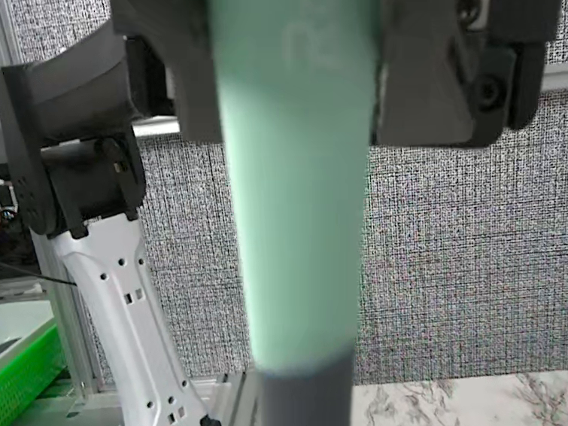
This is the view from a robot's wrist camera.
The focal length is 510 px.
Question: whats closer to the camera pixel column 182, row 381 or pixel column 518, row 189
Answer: pixel column 182, row 381

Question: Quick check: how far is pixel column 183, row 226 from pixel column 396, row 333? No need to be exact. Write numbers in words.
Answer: thirty-eight centimetres

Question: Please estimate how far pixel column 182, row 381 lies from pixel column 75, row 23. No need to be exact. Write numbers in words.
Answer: fifty-one centimetres

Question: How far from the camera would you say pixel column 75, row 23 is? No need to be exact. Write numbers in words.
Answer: seventy-four centimetres

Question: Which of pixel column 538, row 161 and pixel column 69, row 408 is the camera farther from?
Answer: pixel column 69, row 408

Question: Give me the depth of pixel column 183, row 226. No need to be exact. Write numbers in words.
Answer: eighty centimetres

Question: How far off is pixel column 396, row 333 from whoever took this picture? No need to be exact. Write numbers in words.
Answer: eighty-one centimetres

